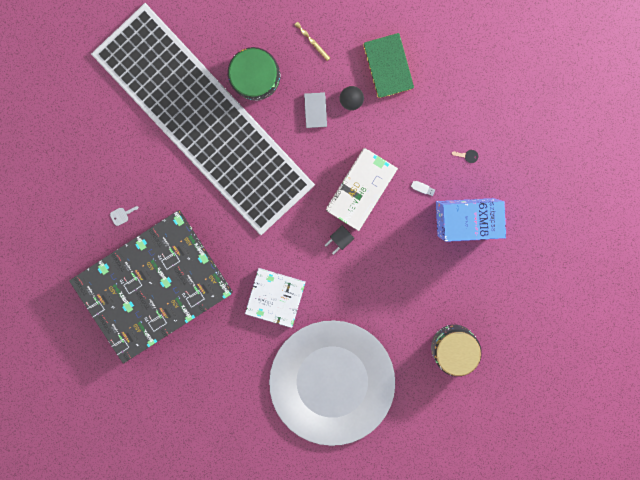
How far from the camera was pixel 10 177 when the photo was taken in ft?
9.674

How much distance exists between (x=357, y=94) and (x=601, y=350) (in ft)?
2.055

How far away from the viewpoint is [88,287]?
289.8 centimetres

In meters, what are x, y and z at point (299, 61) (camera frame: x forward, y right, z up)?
(2.937, -0.036, 0.313)

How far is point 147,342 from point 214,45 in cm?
53.2

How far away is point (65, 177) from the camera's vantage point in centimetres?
294.8

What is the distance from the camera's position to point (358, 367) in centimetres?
296.3

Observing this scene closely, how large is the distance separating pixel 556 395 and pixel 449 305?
249 millimetres

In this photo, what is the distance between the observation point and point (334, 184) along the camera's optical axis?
2.949 m

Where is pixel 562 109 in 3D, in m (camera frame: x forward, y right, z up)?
(2.941, 0.426, 0.229)

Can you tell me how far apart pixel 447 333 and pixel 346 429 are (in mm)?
261

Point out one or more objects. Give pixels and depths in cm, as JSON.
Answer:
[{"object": "box", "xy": [471, 219], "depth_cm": 277.2}, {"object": "jar", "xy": [254, 73], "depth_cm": 280.2}]

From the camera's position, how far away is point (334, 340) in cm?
295.6

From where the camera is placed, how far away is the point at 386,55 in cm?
290.5

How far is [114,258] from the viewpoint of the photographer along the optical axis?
2.895m
